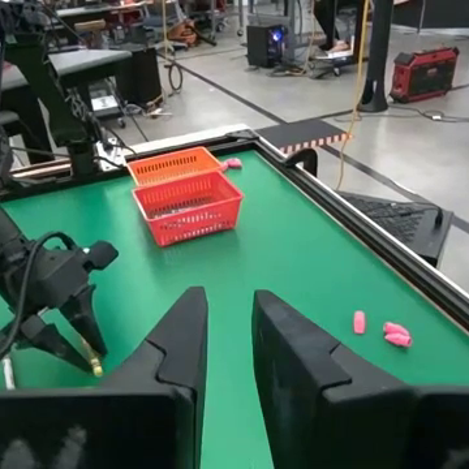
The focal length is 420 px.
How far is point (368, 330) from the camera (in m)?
0.463
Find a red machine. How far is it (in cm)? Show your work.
Location: (424, 69)
Edge pixels: (394, 79), (453, 71)
Apparent span = √((453 - 394)² + (79 - 71)²) = 60 px
True span ≈ 49.2 cm
Depth = focal length · true span / apparent span = 420 · 49.2 / 60 = 344.4 cm
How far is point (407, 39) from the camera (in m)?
4.633
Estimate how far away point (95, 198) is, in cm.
78.6
